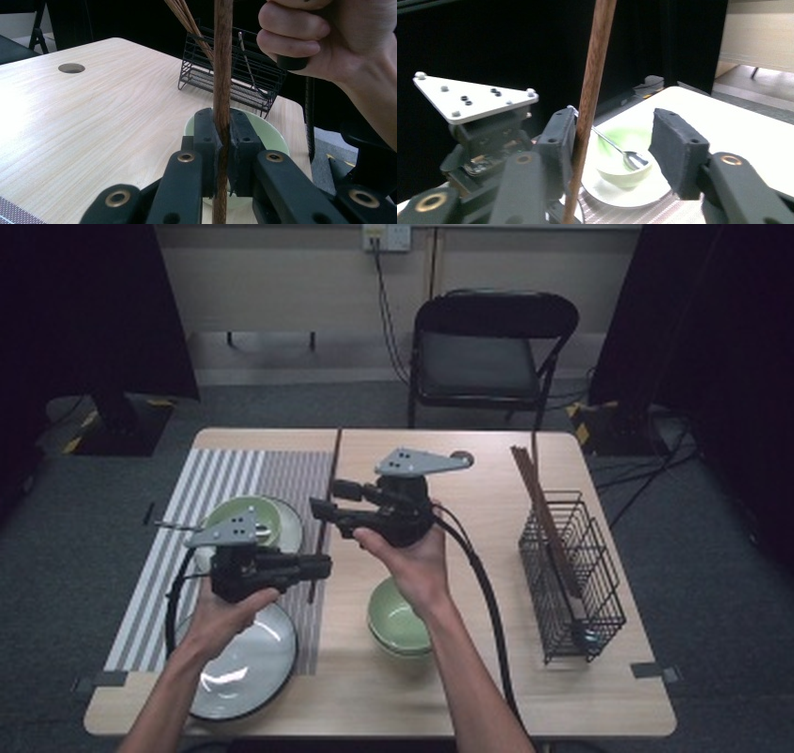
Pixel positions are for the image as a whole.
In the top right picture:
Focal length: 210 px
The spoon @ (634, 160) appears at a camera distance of 36.2 centimeters.
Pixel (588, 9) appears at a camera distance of 125.5 centimeters.
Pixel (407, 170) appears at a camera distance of 104.5 centimeters.
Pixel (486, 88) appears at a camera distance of 15.6 centimeters.
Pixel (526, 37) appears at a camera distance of 111.5 centimeters.
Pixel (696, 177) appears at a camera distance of 7.3 centimeters.
